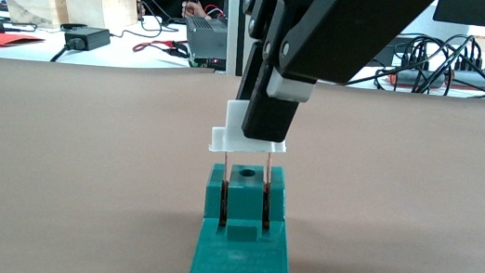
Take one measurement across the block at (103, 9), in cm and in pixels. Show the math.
Actual span ≈ 18.3 cm
Edges: (68, 9), (136, 9)
Span in pixels = 136 - 68 = 68 px
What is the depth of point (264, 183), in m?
0.187
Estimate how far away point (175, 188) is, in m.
0.261
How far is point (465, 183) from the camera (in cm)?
30.8
